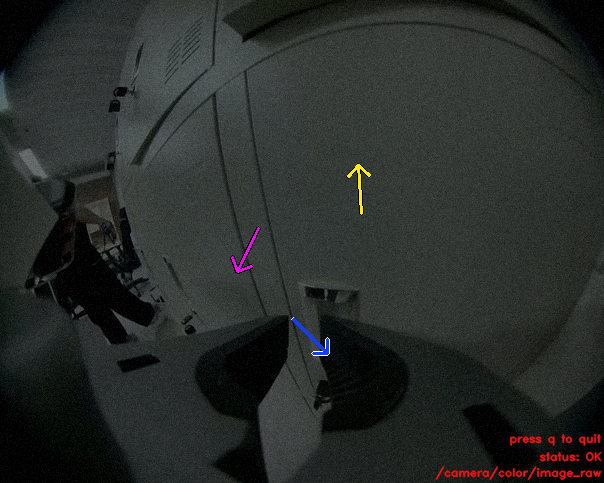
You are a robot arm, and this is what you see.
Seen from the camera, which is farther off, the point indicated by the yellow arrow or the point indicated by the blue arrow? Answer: The point indicated by the blue arrow
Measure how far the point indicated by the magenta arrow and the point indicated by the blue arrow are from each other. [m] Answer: 0.097 m
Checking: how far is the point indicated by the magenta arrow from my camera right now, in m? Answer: 0.124 m
